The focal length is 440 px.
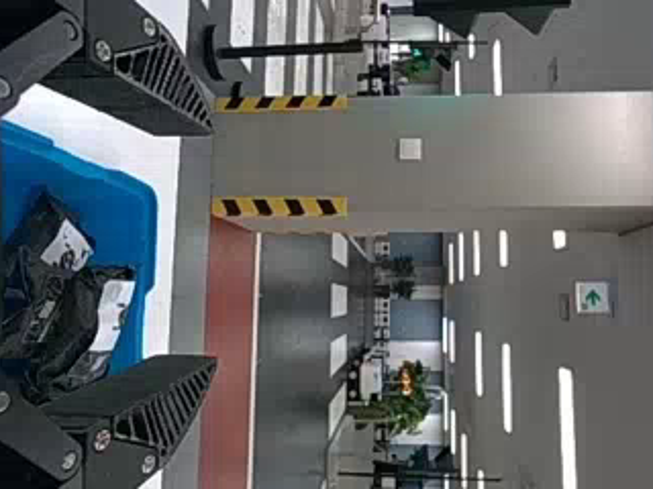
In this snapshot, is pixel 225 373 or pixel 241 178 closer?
pixel 241 178

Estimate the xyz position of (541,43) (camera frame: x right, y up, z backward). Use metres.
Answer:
(2.388, 2.236, -4.664)

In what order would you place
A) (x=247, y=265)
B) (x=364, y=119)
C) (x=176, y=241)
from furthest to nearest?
1. (x=247, y=265)
2. (x=364, y=119)
3. (x=176, y=241)

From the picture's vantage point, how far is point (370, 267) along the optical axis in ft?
36.77

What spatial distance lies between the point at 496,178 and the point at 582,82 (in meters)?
2.04

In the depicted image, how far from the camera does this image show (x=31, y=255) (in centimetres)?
42.5

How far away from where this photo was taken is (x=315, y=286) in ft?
19.13

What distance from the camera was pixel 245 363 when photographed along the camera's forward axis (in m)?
3.37

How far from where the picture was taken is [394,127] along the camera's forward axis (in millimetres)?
2546

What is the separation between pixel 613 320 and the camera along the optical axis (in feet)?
10.20

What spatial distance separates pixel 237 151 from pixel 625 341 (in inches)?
115.06

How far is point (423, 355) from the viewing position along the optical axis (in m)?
10.72

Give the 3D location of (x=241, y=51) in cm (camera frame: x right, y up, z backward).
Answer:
(-50.4, 116.7, -273.0)

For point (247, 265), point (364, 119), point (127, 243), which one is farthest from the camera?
point (247, 265)

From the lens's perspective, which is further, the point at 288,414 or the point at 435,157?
the point at 288,414

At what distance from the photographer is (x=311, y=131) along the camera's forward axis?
262.8 centimetres

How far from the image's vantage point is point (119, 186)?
0.49 meters

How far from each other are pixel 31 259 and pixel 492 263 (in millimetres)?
7440

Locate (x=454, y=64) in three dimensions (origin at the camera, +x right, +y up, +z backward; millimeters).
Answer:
(2501, 3540, -8426)

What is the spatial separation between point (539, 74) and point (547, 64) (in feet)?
1.02

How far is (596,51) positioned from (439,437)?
896.0 centimetres

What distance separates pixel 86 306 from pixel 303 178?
223.8 centimetres
